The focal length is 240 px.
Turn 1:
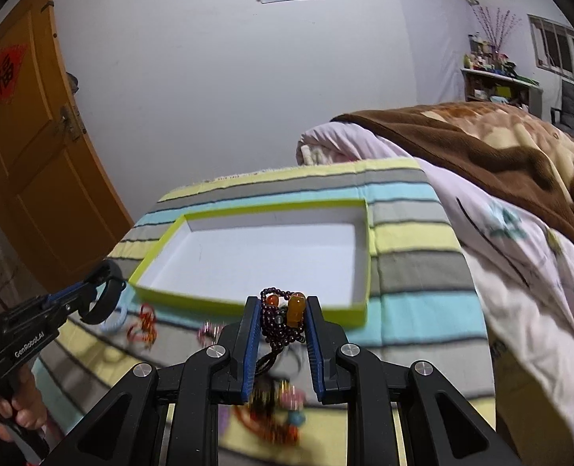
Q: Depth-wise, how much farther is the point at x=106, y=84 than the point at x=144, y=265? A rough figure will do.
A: 56 centimetres
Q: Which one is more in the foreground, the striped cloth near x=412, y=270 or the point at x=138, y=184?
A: the striped cloth near x=412, y=270
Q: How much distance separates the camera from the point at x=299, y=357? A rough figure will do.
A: 18 centimetres
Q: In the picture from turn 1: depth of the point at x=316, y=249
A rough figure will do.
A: 28 centimetres
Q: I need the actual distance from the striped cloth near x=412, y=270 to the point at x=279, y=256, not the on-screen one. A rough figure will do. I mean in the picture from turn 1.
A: 15 centimetres
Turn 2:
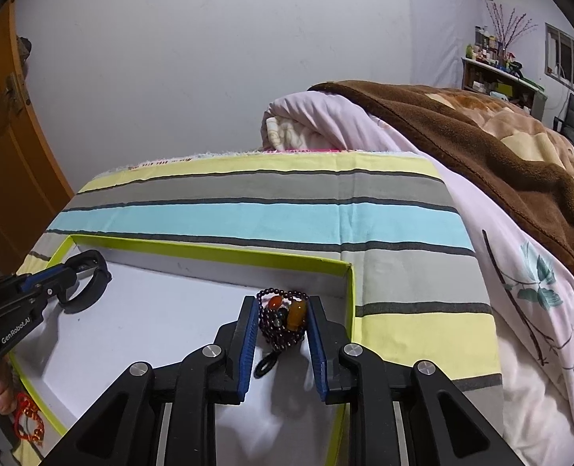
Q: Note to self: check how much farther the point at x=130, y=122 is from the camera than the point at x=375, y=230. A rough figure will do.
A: 73 centimetres
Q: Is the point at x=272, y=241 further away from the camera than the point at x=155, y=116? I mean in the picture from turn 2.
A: no
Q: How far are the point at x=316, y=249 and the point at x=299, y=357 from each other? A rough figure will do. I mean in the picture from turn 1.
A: 13 centimetres
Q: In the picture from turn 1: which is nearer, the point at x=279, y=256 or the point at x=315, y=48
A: the point at x=279, y=256
